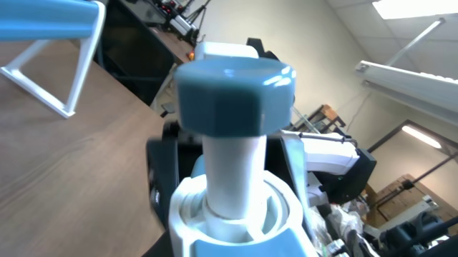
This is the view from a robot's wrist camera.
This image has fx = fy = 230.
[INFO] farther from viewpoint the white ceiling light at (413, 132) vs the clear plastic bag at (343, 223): the white ceiling light
